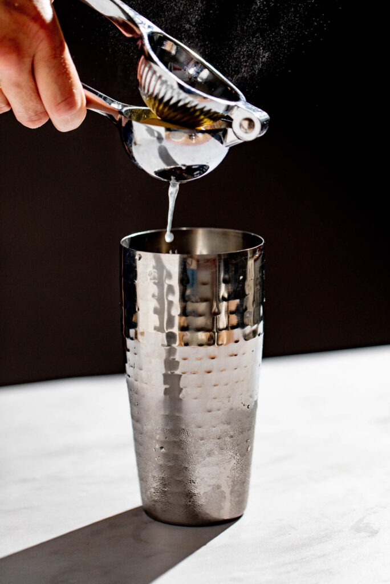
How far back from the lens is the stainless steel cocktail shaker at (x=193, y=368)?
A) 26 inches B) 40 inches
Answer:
A)
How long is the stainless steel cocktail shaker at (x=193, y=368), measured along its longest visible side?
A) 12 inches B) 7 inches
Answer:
B)
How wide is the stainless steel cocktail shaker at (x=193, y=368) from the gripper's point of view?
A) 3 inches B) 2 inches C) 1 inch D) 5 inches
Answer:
A)
